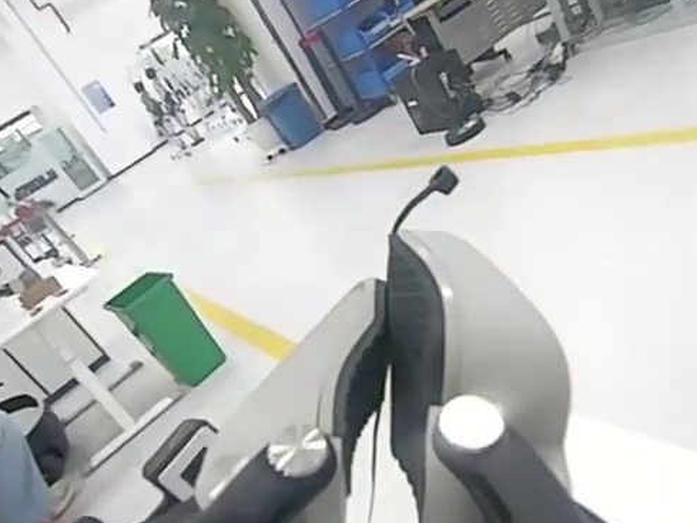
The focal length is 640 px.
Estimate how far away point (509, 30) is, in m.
4.167
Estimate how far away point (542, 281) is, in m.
2.000
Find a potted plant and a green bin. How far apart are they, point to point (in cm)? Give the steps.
Potted plant: pixel (210, 37), depth ≈ 548.1 cm
Green bin: pixel (153, 304), depth ≈ 251.8 cm
Gap across the image ≈ 223.7 cm
Depth gap = 548.1 − 251.8 = 296.3 cm
Total distance = √(gap across the image² + depth gap²) = √(223.7² + 296.3²) = 371.3 cm
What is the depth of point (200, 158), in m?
6.765
